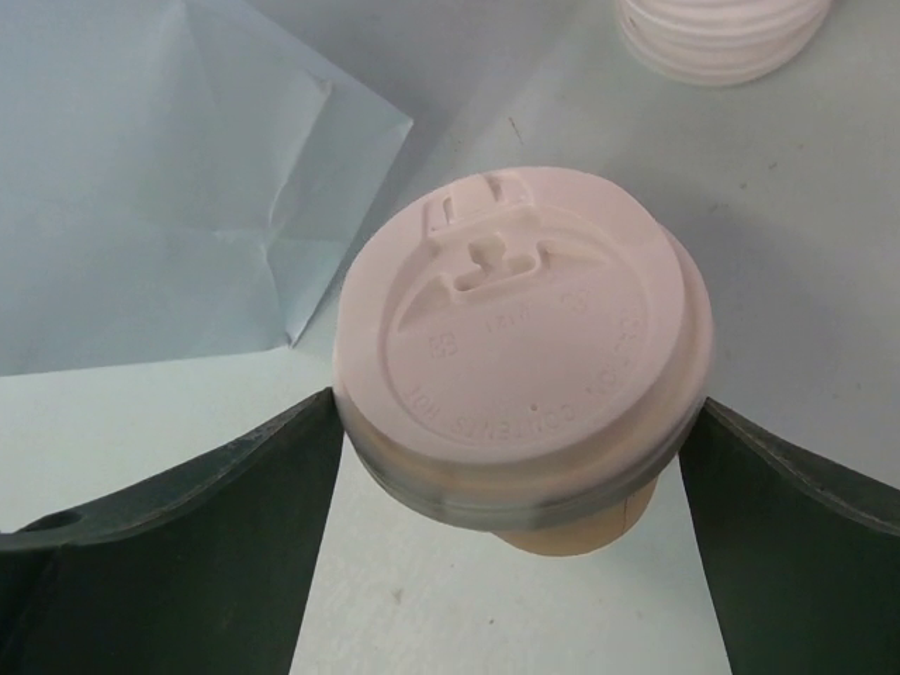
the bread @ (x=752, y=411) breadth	No bread visible.
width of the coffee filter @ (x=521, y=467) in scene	Not in view.
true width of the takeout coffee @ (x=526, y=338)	7.8 centimeters.
